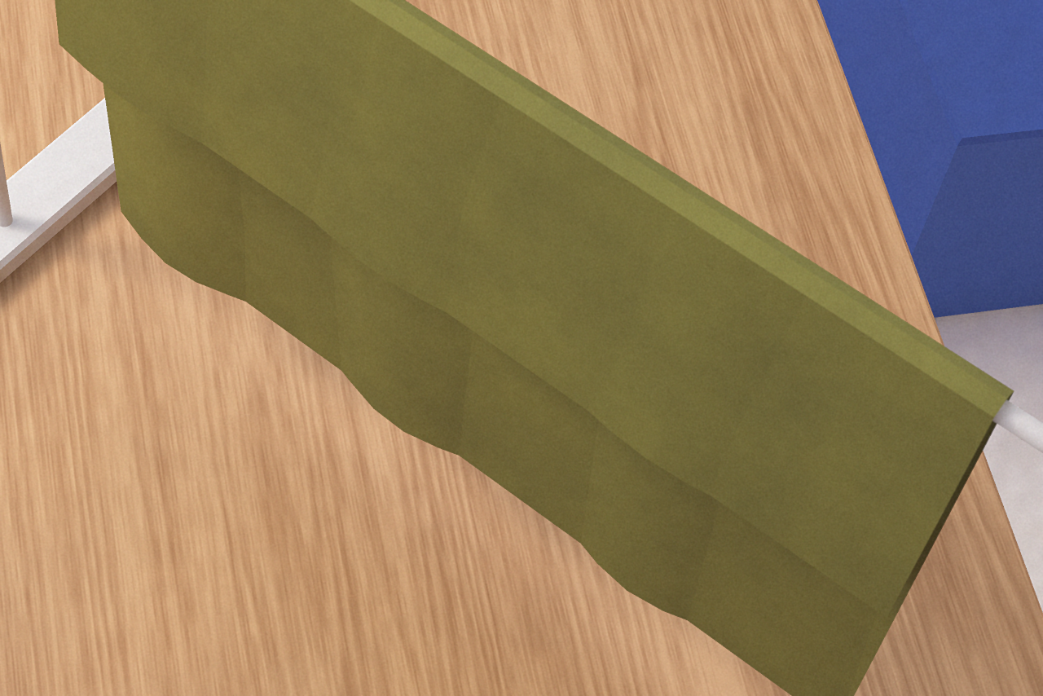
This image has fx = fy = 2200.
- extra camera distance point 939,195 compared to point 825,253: 0.692 metres
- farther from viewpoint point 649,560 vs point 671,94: Point 671,94
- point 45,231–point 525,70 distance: 0.230 metres
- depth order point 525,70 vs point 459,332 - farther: Point 525,70
